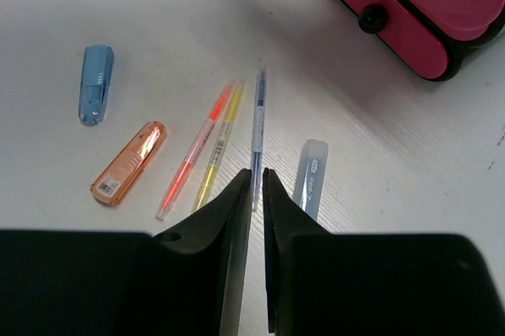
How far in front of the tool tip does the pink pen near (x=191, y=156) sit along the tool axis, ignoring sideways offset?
0.098 m
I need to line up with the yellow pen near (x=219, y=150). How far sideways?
Left by 0.043 m
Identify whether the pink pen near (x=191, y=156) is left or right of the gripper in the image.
Left
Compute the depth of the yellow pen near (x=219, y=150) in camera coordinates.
0.309 m
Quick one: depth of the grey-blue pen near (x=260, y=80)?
0.346 m
